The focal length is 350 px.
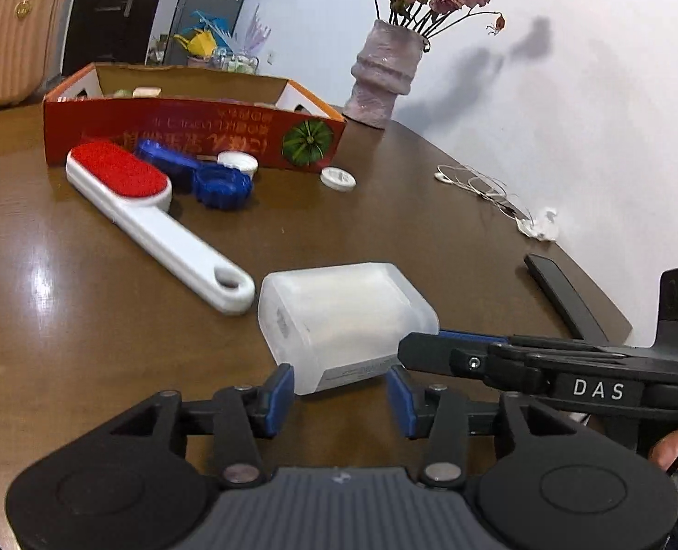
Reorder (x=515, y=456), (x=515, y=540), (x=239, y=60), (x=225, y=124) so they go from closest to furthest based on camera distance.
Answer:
(x=515, y=540) < (x=515, y=456) < (x=225, y=124) < (x=239, y=60)

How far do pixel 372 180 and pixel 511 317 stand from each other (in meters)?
0.248

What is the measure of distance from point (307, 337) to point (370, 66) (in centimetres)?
66.9

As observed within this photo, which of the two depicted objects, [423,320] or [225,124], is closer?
[423,320]

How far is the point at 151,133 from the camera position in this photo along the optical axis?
275mm

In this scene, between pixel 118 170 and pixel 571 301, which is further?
pixel 571 301

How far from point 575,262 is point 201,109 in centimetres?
63.9

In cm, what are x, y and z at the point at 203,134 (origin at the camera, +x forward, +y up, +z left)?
(30.4, 14.0, 13.4)

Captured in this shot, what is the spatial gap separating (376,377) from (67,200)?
0.279 m

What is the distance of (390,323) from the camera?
0.166 metres

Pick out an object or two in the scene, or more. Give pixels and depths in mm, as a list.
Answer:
- pink vase (387, 77): 625 mm
- brown wooden table (68, 303): 155 mm
- translucent white plastic bottle (345, 319): 160 mm
- white lint brush (151, 220): 202 mm
- red cardboard box (184, 132): 292 mm
- white cap (238, 162): 316 mm

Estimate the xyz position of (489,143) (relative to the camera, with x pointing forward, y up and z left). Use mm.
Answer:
(680, 298, -334)

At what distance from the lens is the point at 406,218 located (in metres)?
0.384

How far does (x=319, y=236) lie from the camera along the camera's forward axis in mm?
292

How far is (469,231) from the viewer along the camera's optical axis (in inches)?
16.67

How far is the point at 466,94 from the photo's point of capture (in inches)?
27.89

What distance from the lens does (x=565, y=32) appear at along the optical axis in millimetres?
458

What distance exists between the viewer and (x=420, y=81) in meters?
0.823
